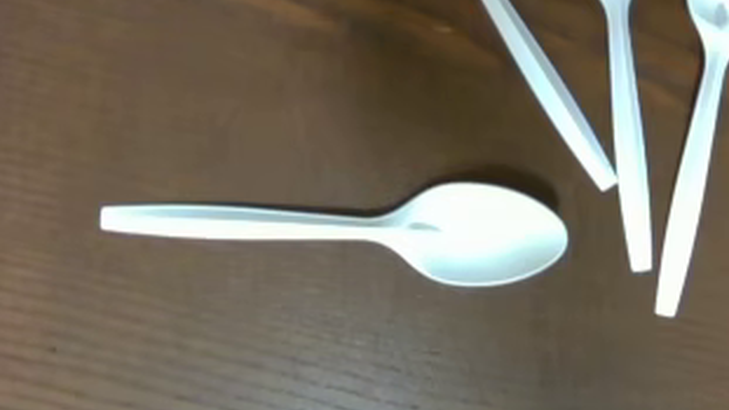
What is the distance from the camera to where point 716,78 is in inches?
10.82

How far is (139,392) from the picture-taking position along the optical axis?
29.6cm

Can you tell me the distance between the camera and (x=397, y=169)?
0.951 ft

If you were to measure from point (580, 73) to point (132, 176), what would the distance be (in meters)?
0.171

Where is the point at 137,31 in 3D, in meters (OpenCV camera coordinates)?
(-0.081, -0.064, 0.301)

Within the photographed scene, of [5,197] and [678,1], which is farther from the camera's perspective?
[5,197]

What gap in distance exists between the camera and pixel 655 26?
0.926ft

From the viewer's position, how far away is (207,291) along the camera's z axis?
29.5cm

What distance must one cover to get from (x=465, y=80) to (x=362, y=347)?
108 millimetres

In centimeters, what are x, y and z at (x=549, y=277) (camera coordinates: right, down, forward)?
(7.1, 2.8, 28.3)

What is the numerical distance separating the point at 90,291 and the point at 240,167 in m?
0.070

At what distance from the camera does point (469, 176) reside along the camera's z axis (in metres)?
0.287

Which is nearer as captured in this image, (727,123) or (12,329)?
(727,123)

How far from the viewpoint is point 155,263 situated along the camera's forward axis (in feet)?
0.975

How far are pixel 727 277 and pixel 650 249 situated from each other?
0.033m

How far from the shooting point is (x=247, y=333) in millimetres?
293
